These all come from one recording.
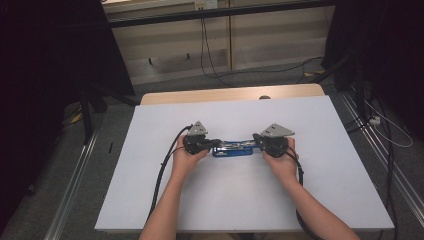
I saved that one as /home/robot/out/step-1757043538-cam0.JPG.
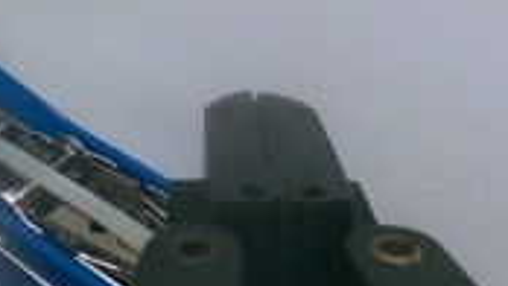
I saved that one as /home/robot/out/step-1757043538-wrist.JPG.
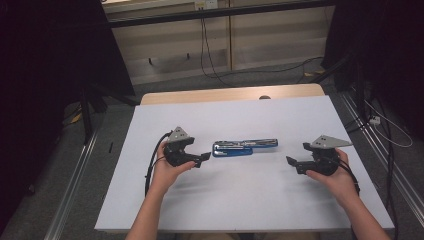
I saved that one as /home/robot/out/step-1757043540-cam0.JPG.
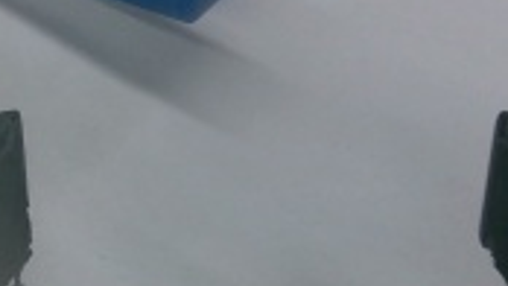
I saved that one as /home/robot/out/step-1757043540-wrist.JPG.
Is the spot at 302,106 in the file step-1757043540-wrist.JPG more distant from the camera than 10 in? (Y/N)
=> N
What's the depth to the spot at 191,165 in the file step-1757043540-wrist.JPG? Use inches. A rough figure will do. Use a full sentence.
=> The spot at 191,165 in the file step-1757043540-wrist.JPG is at a depth of 6 in.
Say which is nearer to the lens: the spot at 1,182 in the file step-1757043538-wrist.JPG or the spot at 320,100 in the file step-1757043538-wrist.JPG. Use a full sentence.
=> Looking at the spot at 1,182 in the file step-1757043538-wrist.JPG and the spot at 320,100 in the file step-1757043538-wrist.JPG, the camera sits closer to the spot at 1,182 in the file step-1757043538-wrist.JPG.
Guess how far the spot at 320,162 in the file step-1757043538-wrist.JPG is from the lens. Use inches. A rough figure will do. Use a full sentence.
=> The spot at 320,162 in the file step-1757043538-wrist.JPG is at a depth of 3 in.
